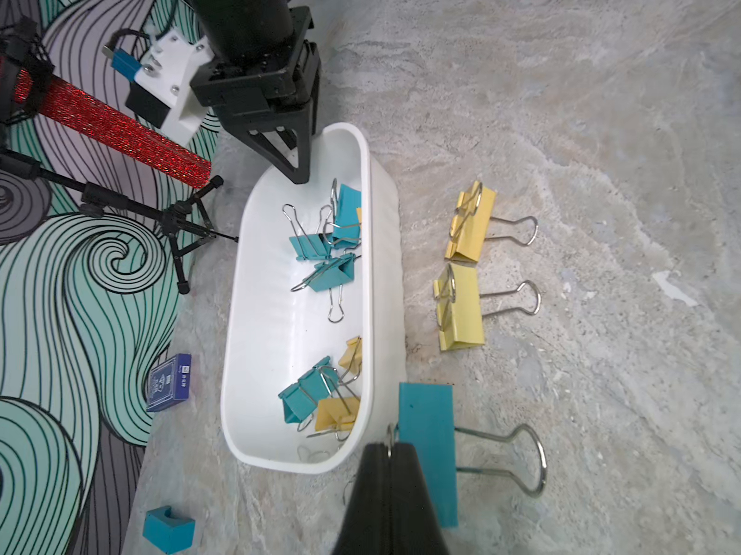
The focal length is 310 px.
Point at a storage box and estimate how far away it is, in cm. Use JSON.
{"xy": [261, 307], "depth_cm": 30.8}
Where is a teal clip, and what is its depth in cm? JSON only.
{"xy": [428, 451], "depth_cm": 12.0}
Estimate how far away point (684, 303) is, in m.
0.158
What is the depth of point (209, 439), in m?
0.384
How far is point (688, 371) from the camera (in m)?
0.152
